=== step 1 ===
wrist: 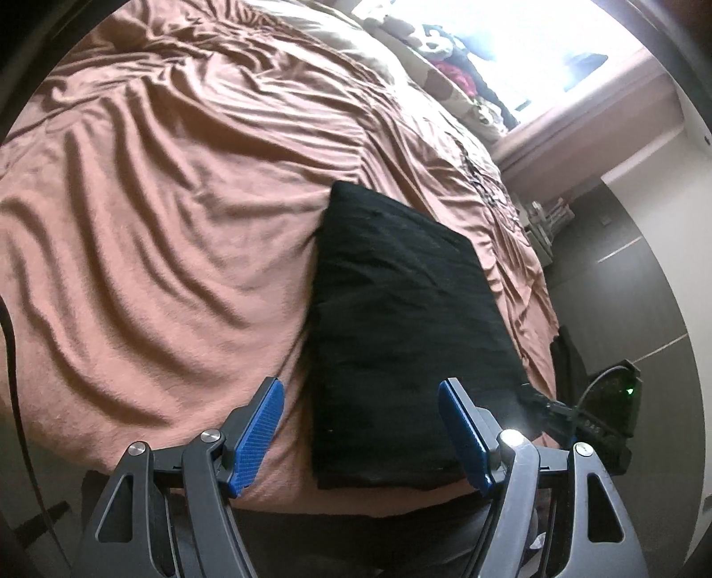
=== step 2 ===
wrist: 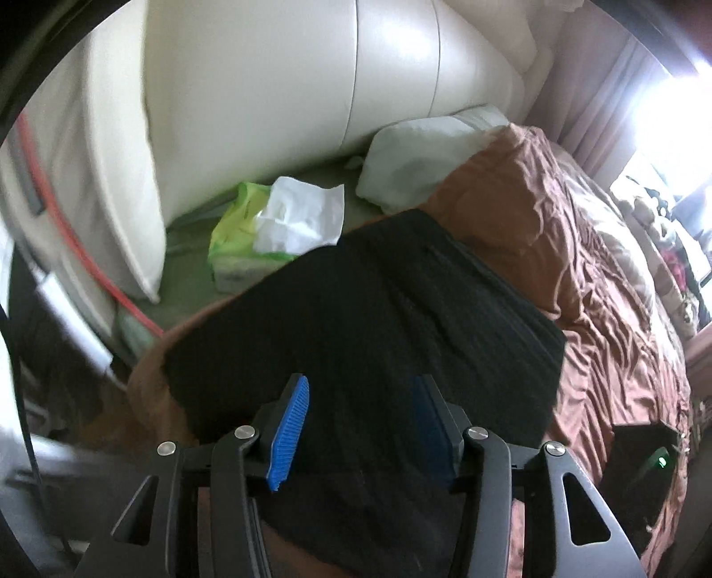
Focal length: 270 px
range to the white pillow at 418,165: 337 millimeters
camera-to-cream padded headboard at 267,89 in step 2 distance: 192 millimeters
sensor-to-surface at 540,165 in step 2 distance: 314 millimeters
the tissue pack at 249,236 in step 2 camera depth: 225 millimeters
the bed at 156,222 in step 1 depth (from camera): 160 millimeters
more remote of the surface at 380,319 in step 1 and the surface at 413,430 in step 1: The surface at 380,319 in step 1
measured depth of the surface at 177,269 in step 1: 161 millimeters
